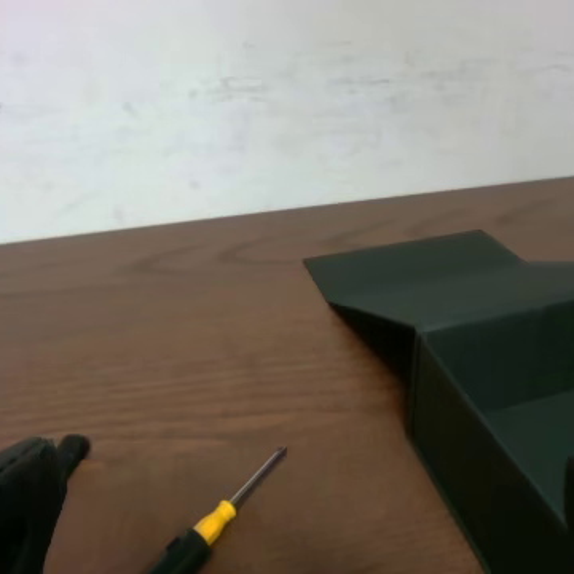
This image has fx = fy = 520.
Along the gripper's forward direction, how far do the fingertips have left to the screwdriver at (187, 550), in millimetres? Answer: I'd say 97 millimetres.
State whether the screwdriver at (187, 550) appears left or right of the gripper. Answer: Left, as far as I can tell.
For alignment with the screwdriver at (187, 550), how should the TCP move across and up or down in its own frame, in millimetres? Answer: Move the gripper 62 millimetres to the left and 151 millimetres down.
